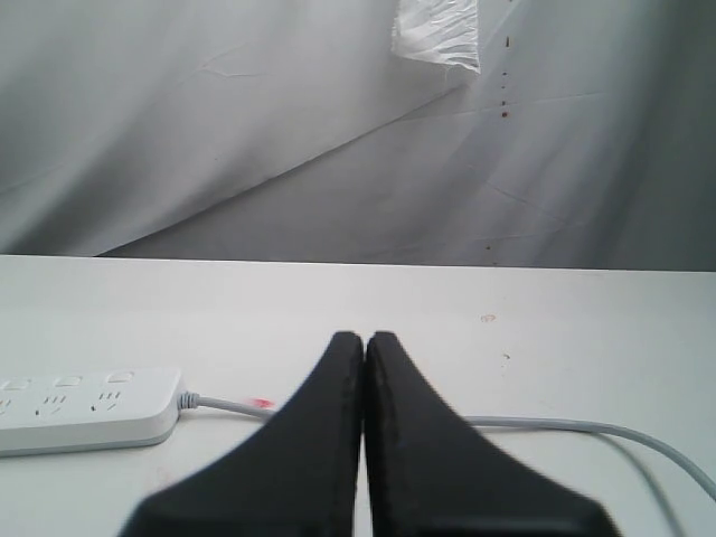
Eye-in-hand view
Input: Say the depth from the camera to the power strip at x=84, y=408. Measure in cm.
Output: Depth: 43.2 centimeters.
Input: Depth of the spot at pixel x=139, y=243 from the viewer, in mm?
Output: It's 1102 millimeters away.
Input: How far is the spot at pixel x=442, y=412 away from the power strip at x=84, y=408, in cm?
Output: About 42.7 centimeters, straight-line.
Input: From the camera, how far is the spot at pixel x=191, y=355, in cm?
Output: Somewhere near 54.7 centimeters.
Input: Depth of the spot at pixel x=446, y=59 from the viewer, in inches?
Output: 36.0 inches, roughly.
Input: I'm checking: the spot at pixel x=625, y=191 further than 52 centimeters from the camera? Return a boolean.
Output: True
